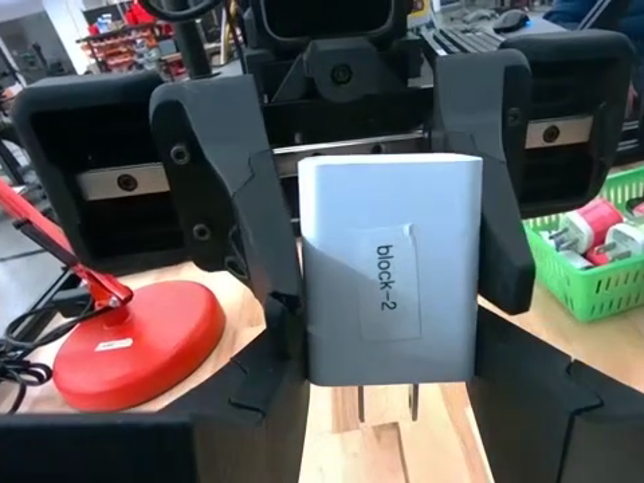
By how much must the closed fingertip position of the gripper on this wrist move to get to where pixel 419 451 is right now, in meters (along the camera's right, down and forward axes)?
(0.041, 0.106, 0.147)

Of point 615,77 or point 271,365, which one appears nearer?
point 271,365

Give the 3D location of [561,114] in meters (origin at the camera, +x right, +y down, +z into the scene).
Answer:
(0.078, -0.041, 0.136)

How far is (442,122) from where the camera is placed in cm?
11.1

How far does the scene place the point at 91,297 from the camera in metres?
0.410

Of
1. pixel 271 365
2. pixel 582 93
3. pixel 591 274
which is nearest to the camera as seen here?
pixel 271 365

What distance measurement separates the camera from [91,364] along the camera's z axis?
0.370 meters

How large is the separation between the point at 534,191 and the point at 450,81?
6.1cm

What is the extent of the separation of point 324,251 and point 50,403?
1.310 feet

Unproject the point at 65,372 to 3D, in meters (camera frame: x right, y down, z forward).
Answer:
(-0.212, 0.108, 0.371)

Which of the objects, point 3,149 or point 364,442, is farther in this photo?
point 3,149

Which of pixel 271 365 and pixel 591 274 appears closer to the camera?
pixel 271 365

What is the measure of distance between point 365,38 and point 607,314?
274 millimetres

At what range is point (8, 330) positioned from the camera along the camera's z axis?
0.415 metres

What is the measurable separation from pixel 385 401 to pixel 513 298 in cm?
23.6

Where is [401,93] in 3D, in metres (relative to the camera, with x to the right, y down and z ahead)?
(0.026, -0.047, 0.137)

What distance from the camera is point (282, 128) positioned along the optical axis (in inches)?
5.44

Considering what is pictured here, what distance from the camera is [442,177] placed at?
0.260 ft

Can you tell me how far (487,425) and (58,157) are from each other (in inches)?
5.33

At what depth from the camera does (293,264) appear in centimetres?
8.5

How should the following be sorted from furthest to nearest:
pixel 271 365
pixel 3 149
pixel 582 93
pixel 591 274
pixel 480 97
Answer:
pixel 3 149
pixel 591 274
pixel 582 93
pixel 480 97
pixel 271 365

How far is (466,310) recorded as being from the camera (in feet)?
0.278

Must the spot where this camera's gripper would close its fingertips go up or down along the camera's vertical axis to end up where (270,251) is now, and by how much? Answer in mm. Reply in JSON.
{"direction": "up", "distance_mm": 18}

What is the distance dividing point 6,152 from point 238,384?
16.252 ft

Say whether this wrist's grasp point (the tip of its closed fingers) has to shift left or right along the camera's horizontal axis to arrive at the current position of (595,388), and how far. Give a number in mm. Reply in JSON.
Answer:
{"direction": "right", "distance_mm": 23}

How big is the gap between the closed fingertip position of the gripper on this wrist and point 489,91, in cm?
6.6

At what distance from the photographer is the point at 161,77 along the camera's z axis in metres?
0.124
